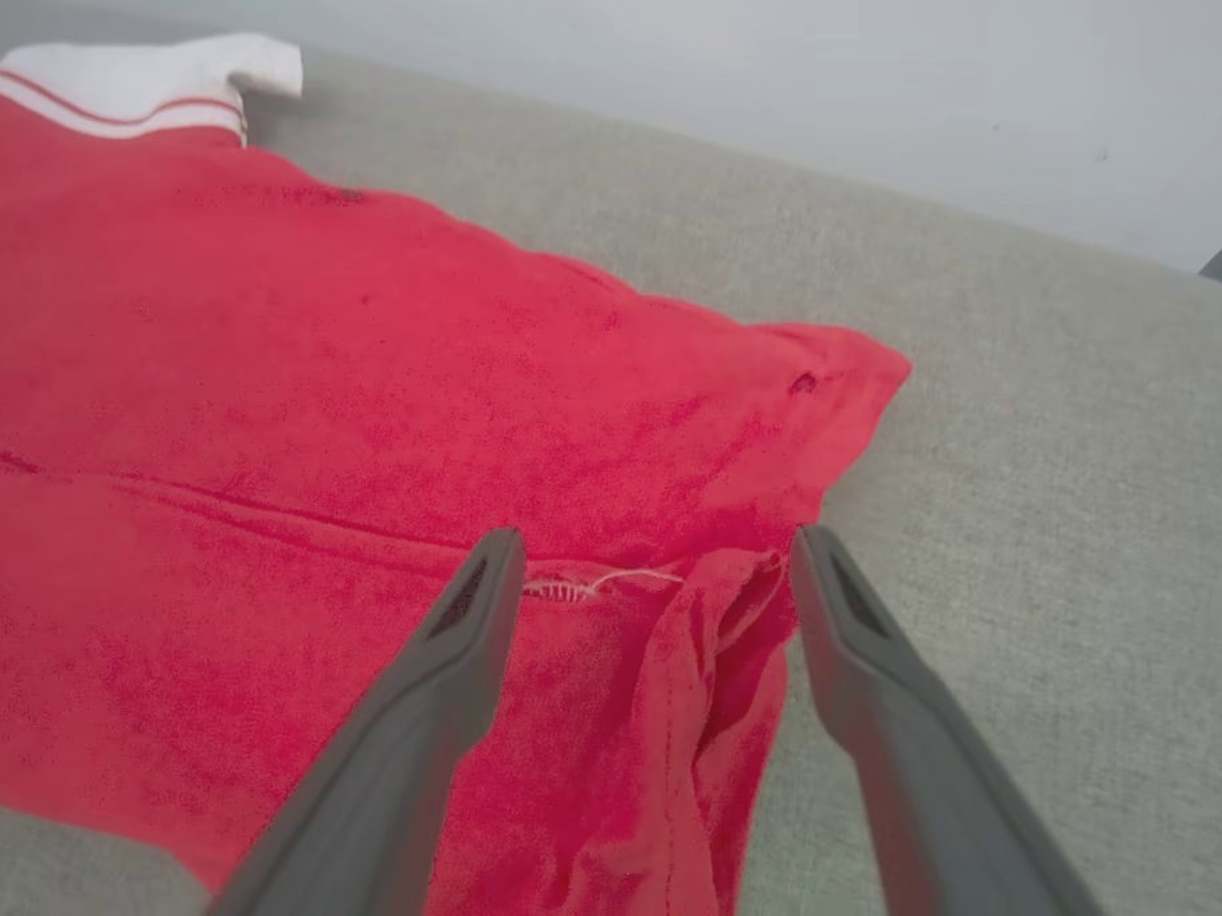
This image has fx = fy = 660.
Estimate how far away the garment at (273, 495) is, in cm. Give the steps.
Actual size: about 21.6 cm
Endpoints: (160, 844), (372, 191)
Size in the image = sqrt((372 - 160)^2 + (844 - 191)^2) = 687 px
Distance = focal length * actual size / size in the image = 660 * 21.6 / 687 = 20.8 cm
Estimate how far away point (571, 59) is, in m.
0.439
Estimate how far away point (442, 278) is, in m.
0.238
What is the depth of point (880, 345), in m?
0.225
